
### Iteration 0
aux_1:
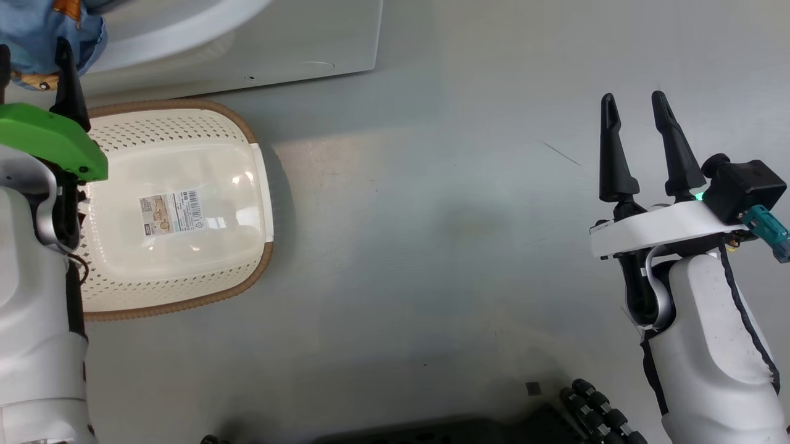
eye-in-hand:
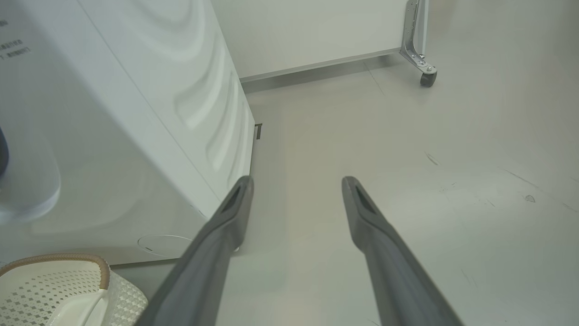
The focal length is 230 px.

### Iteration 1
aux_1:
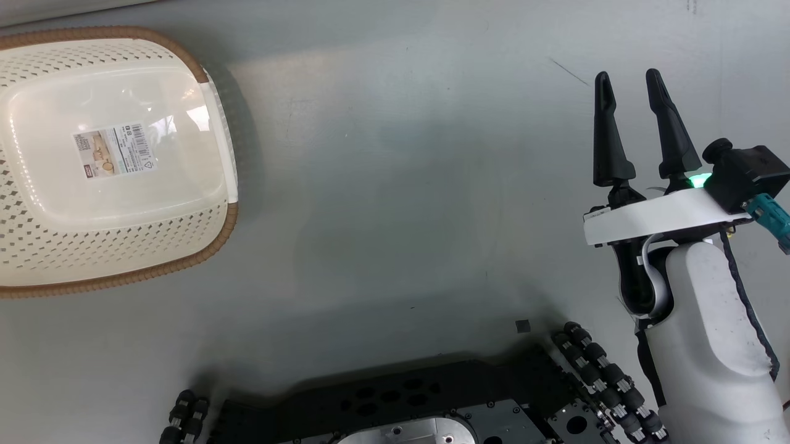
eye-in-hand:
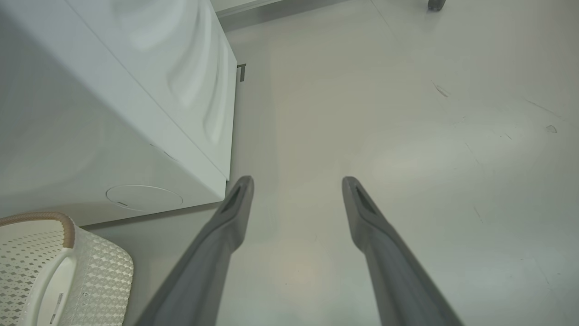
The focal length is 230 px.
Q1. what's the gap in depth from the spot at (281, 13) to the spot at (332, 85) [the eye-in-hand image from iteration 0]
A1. ~148 millimeters.

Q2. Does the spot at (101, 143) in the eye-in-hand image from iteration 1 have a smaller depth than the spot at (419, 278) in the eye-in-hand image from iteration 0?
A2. Nope.

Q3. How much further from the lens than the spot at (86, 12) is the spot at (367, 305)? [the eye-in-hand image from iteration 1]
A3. ~96 millimeters.

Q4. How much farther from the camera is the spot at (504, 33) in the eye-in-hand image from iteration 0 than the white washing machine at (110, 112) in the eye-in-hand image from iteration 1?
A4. 836 millimeters.

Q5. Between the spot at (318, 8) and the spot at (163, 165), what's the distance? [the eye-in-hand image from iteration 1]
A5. ~895 millimeters.

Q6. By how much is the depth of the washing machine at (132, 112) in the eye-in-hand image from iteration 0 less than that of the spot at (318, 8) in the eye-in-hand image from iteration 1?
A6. 664 millimeters.

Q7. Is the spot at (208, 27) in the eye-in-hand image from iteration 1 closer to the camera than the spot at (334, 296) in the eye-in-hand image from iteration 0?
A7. Nope.

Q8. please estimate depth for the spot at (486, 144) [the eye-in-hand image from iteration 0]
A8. ~590 millimeters.

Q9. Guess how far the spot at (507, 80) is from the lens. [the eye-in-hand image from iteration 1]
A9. ~501 millimeters.

